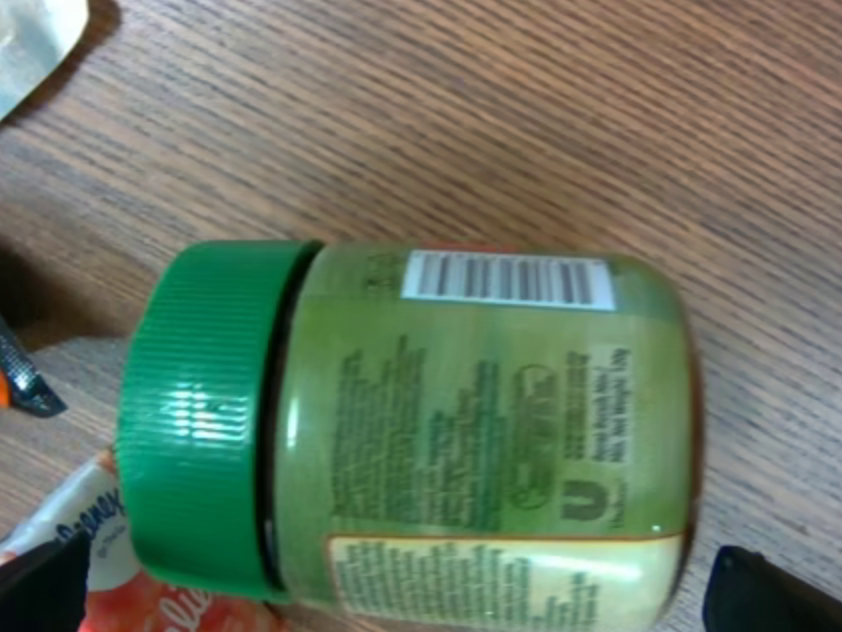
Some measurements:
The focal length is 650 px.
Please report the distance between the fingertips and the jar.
2.6cm.
